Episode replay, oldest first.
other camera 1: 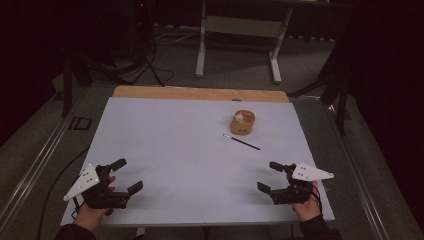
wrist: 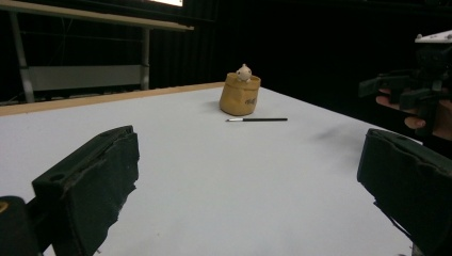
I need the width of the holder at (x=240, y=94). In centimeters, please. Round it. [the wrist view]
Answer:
7 centimeters
